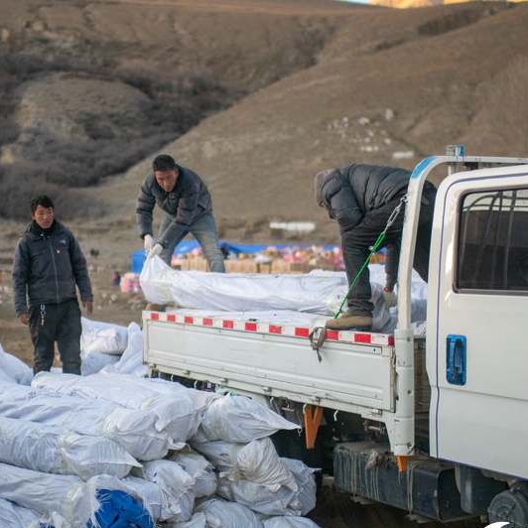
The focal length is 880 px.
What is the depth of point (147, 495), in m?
4.883
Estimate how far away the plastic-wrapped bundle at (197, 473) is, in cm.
528.5
